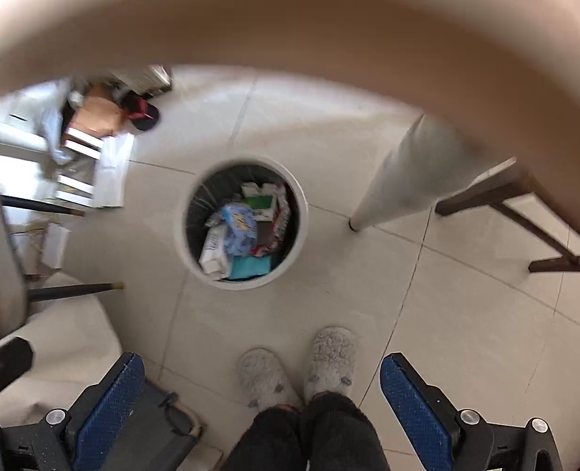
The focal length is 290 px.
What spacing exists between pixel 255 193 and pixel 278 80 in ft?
1.618

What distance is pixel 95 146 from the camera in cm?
81.4

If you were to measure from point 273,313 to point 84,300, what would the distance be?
0.551 meters

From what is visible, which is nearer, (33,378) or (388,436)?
(33,378)

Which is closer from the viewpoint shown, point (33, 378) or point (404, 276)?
point (33, 378)

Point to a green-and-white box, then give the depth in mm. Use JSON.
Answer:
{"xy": [261, 199], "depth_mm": 562}

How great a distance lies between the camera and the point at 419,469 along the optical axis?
643mm

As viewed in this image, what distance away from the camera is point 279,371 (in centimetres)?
71.8

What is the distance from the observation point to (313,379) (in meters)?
0.651

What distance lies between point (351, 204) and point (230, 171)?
356mm

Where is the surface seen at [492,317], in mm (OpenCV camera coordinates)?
(615, 217, 687)

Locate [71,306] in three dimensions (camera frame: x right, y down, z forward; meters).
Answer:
(-0.595, 0.175, 0.606)

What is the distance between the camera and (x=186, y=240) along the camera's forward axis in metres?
0.539

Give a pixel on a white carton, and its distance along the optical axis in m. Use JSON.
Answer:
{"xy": [212, 250], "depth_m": 0.526}

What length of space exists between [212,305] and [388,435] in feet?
2.188

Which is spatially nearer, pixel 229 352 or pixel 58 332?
pixel 58 332

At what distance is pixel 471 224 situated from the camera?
0.728 meters

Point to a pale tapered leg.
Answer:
[409,176]

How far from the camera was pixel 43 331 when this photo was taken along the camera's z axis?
482mm

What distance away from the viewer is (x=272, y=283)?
30.59 inches
